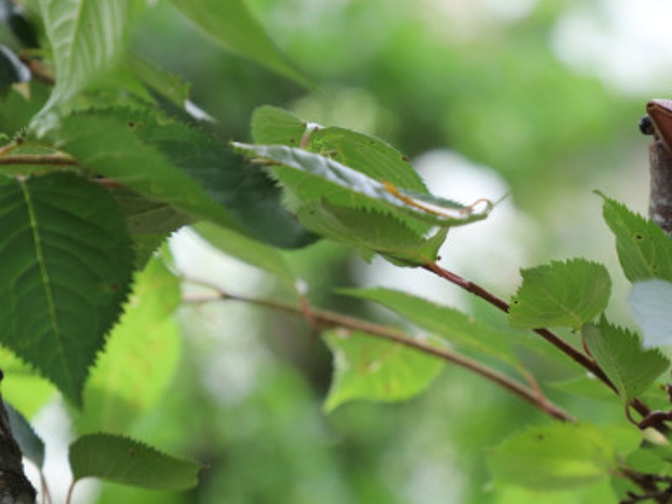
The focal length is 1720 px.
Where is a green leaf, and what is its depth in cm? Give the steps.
Position in the image: (180, 172)
Edge pixels: (59, 120), (312, 238)
Span in the image = sqrt((312 - 59)^2 + (238 - 120)^2) = 279 px
Real span ≈ 8.8 cm
Depth = focal length * real span / span in the image = 1720 * 8.8 / 279 = 54.3 cm
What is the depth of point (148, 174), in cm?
53.9
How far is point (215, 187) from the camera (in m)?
0.544
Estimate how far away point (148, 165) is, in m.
0.538
